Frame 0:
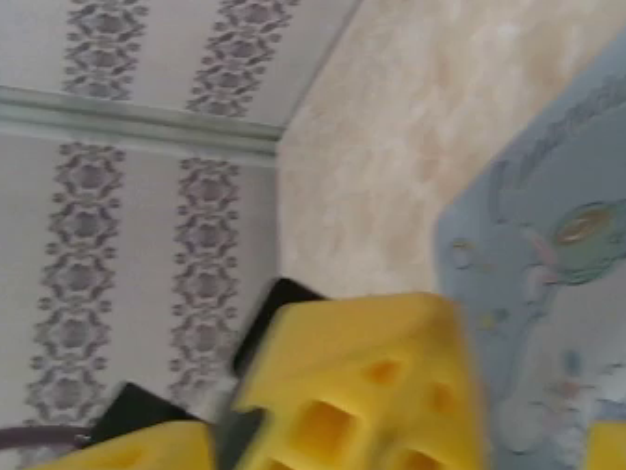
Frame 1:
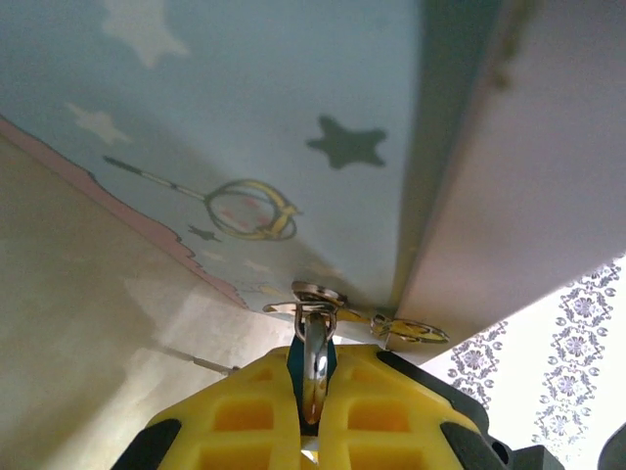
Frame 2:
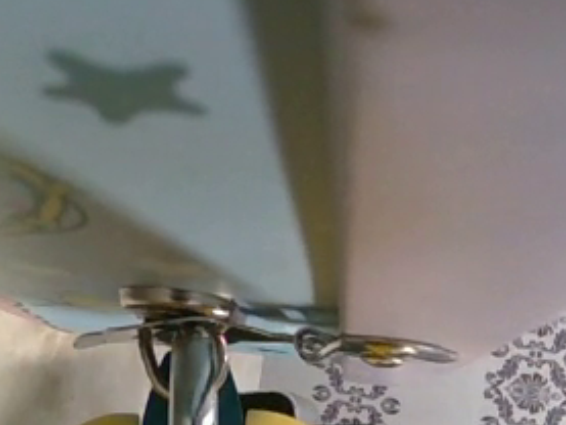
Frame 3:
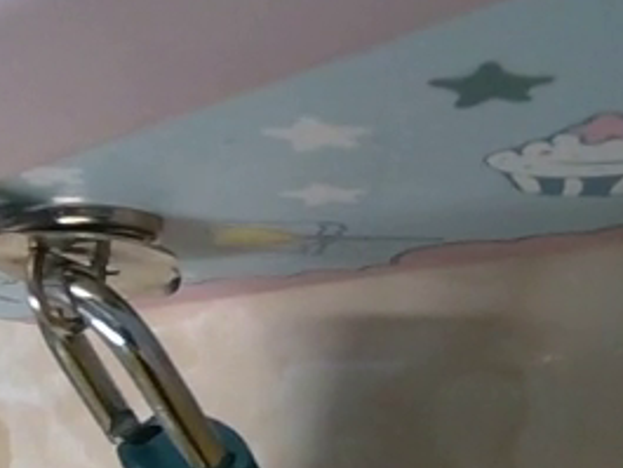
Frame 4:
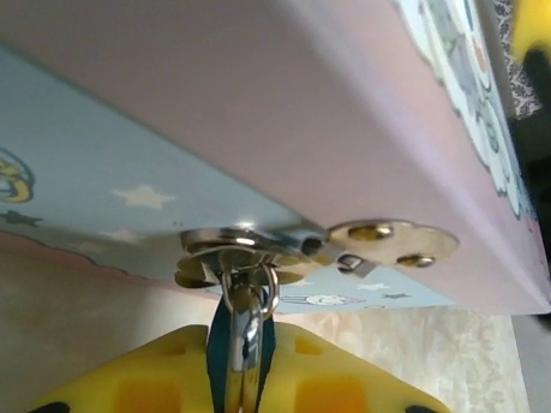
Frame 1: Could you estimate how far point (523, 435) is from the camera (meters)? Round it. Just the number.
0.57
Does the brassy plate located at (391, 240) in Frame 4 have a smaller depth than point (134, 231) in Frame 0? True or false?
true
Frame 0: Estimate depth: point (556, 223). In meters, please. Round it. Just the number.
0.23
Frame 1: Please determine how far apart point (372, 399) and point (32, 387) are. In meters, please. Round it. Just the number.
0.06
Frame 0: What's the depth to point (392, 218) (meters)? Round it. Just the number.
0.53
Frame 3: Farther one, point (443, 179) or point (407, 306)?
point (407, 306)
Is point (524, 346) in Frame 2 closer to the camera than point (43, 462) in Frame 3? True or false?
false
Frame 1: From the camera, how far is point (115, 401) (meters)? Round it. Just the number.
0.09
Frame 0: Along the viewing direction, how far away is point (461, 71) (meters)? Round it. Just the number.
0.45
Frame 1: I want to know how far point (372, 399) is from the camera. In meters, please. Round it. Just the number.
0.07
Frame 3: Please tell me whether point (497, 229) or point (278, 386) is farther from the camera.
point (278, 386)
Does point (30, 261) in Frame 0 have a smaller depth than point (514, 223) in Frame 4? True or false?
false
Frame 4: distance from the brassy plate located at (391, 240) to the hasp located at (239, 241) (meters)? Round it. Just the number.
0.02
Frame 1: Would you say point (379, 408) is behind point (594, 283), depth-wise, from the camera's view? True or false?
false
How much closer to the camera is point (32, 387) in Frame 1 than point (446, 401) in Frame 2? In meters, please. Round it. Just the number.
0.60
